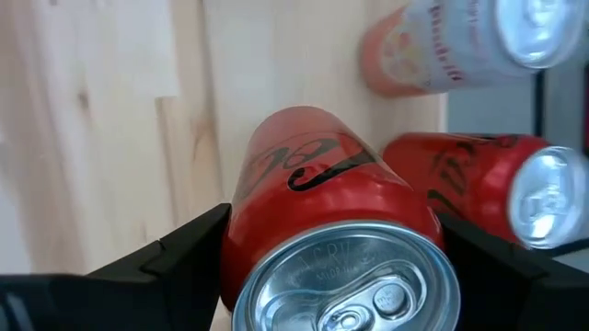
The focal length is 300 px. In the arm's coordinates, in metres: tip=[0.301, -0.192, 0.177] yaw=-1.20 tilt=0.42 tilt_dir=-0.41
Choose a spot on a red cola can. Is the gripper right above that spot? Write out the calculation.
Red cola can: at (313, 185)
Spot straight below the gripper: (327, 217)
Error right in the picture: about -0.017 m
Error up in the picture: about 0.016 m
Picture right, in the arm's axes = (cos(yaw), sin(yaw)) = (cos(-1.20), sin(-1.20)) = (0.362, -0.932)
Picture up, in the arm's axes = (-sin(yaw), cos(yaw)) = (0.932, 0.362)
Move = error right * picture right + error up * picture up = -0.017 * (0.362, -0.932) + 0.016 * (0.932, 0.362) = (0.009, 0.022) m
Goal = tip + move = (0.301, -0.192) + (0.009, 0.022) = (0.310, -0.170) m
Distance to move = sqrt(0.009^2 + 0.022^2) = 0.024 m
Lined up (within 0.02 m)? 0.024 >= 0.02, so no
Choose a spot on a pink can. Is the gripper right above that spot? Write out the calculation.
Pink can: at (433, 46)
Spot straight below the gripper: (327, 217)
Error right in the picture: about 0.078 m
Error up in the picture: about 0.081 m
Picture right, in the arm's axes = (cos(yaw), sin(yaw)) = (cos(-1.20), sin(-1.20)) = (0.362, -0.932)
Picture up, in the arm's axes = (-sin(yaw), cos(yaw)) = (0.932, 0.362)
Move = error right * picture right + error up * picture up = 0.078 * (0.362, -0.932) + 0.081 * (0.932, 0.362) = (0.104, -0.043) m
Goal = tip + move = (0.301, -0.192) + (0.104, -0.043) = (0.405, -0.235) m
Distance to move = sqrt(0.104^2 + (-0.043)^2) = 0.113 m
Lined up (within 0.02 m)? 0.113 >= 0.02, so no
